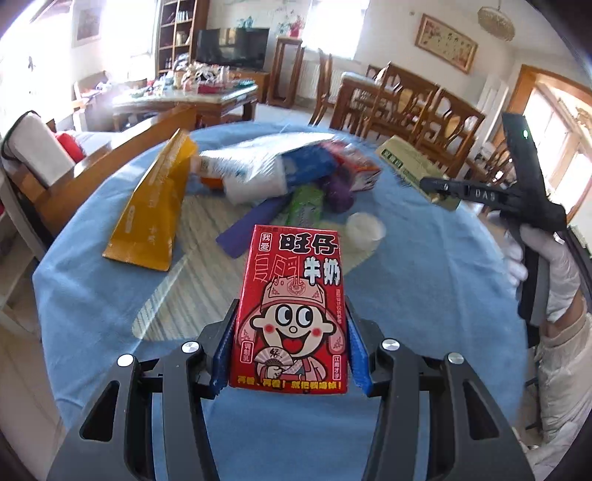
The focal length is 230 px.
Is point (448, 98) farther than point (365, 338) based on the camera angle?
Yes

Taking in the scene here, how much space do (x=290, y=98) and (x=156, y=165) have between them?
335.1 centimetres

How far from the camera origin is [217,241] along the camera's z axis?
0.563 feet

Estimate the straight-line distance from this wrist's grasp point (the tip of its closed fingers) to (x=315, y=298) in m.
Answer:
0.05

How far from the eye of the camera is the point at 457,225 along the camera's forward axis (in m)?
0.27

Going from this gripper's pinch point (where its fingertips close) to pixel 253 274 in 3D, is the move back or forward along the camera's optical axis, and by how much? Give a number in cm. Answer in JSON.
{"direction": "back", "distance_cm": 3.8}

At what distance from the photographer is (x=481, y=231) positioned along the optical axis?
0.28m

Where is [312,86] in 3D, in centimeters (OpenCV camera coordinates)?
(32.3, -241.0, 278.6)

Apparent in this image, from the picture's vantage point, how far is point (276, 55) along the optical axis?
235.9 cm

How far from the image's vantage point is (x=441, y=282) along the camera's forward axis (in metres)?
0.19

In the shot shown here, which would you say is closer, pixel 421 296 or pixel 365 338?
pixel 365 338

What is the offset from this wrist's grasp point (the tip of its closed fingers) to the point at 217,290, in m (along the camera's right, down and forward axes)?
(-0.052, -0.005, 0.022)

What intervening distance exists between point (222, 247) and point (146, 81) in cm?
319.0

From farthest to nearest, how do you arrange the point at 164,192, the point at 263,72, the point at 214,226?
the point at 263,72
the point at 214,226
the point at 164,192

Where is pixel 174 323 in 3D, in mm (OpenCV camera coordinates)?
(-76, 49, 130)

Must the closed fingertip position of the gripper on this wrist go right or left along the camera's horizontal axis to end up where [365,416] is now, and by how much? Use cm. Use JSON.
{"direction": "right", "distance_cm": 4.6}

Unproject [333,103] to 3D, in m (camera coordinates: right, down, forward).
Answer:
(0.411, -1.391, 1.860)

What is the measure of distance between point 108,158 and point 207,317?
0.80m

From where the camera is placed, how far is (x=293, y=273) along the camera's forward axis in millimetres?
90

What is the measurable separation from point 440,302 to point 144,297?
24.3cm

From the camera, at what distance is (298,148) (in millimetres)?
197

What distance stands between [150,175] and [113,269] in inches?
3.20

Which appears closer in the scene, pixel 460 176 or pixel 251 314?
pixel 251 314

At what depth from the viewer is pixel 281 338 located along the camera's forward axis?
0.08m

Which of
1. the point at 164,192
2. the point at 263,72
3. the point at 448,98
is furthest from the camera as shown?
the point at 263,72

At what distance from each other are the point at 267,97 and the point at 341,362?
3.51 m

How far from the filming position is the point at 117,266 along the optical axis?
14.3 cm
